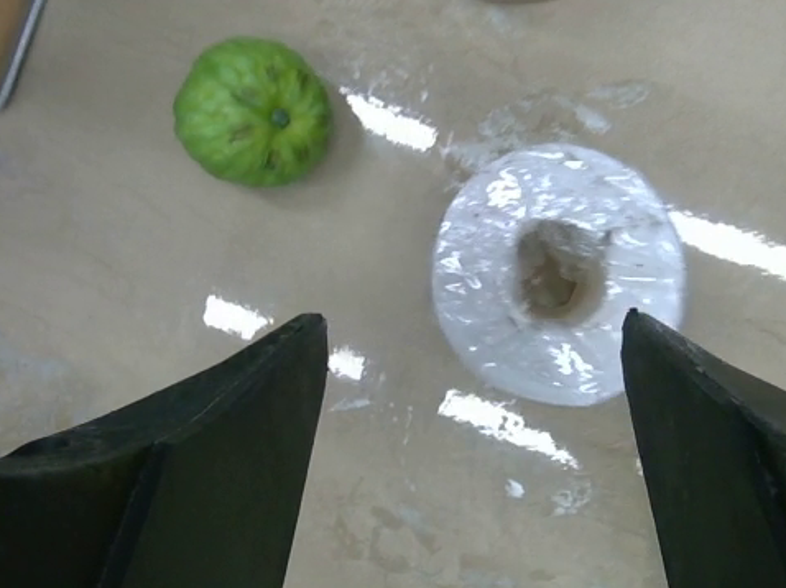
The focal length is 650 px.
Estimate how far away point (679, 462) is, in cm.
10.9
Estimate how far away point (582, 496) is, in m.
0.346
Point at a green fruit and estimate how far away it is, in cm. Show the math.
Position in the image: (252, 107)
Opposite edges: (175, 112), (331, 112)
Span in pixels = 331 - 175 = 156 px
Actual span ≈ 7.1 cm
Depth = focal length * actual span / span in pixels = 650 * 7.1 / 156 = 29.6 cm
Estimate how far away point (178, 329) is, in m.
0.366
